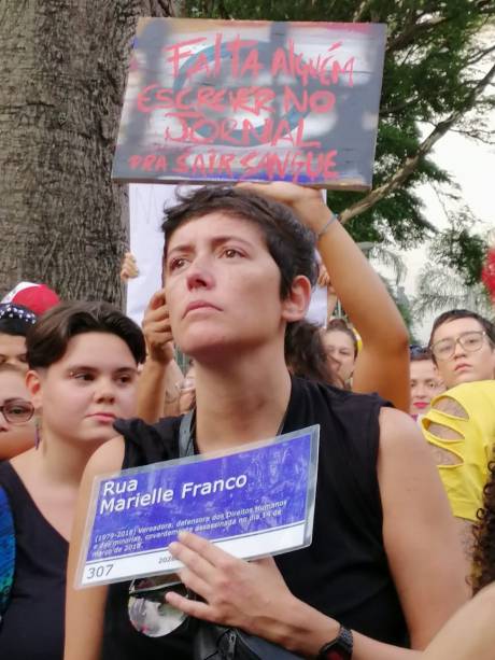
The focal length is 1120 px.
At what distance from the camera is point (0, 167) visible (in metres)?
4.58

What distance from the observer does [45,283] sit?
4543mm

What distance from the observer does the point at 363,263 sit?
2.46 meters

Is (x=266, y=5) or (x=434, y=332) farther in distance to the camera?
(x=266, y=5)

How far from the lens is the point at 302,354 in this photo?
2828 millimetres

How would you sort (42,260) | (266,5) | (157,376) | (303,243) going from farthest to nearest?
(266,5) → (42,260) → (157,376) → (303,243)

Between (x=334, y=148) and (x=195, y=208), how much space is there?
842mm

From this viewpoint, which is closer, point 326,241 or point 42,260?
point 326,241

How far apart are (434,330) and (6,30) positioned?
215 cm

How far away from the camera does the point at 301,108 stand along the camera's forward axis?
3051 mm

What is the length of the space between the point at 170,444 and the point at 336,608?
430 millimetres

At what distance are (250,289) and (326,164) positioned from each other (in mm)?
899

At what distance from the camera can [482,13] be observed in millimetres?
14617

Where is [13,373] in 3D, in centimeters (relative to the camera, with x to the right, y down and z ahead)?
(-66, 12, 318)

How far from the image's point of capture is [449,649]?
1238 millimetres

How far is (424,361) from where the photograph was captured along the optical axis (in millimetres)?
5602

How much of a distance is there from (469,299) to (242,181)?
15.9m

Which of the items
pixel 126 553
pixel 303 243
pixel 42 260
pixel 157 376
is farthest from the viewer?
pixel 42 260

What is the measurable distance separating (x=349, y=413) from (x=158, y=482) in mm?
379

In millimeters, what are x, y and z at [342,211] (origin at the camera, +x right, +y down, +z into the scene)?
(1357, -1687, 16031)

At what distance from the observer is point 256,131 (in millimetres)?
3062

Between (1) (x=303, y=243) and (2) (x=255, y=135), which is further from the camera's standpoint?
(2) (x=255, y=135)

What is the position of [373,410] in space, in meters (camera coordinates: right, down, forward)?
(0.23, 0.14, 2.01)
